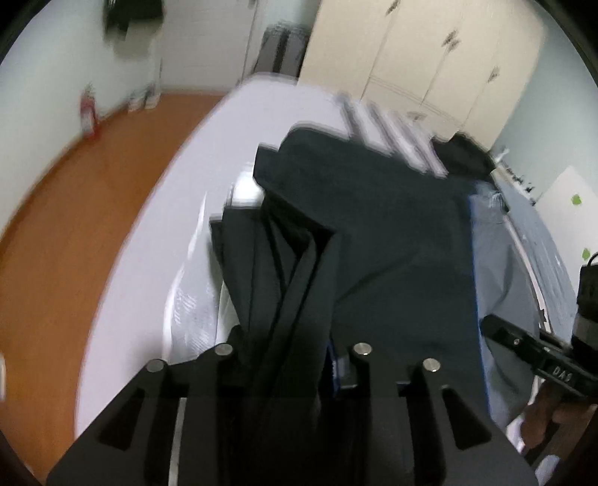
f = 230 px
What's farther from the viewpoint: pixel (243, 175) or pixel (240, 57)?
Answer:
Probably pixel (240, 57).
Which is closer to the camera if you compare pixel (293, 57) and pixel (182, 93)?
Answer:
That's pixel (293, 57).
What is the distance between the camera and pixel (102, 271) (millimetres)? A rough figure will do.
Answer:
That's 601 millimeters.
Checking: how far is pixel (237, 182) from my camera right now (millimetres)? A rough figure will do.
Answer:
271 millimeters or so.
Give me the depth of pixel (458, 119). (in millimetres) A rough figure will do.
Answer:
It's 1109 millimeters away.
